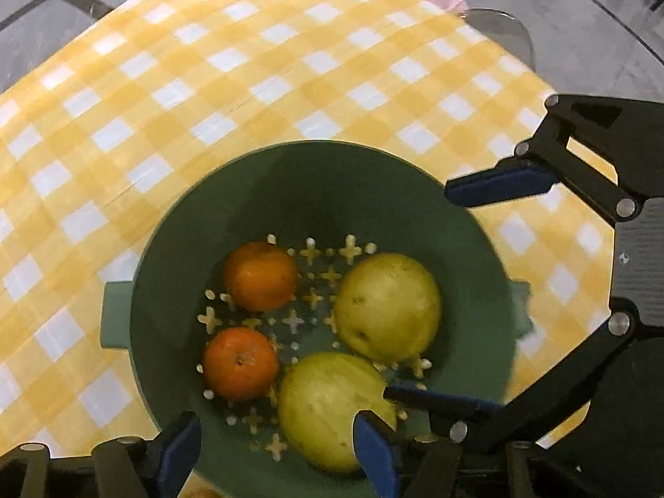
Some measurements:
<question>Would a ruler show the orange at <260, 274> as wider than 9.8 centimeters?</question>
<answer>No.</answer>
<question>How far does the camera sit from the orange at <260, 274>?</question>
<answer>Around 10.1 inches.</answer>
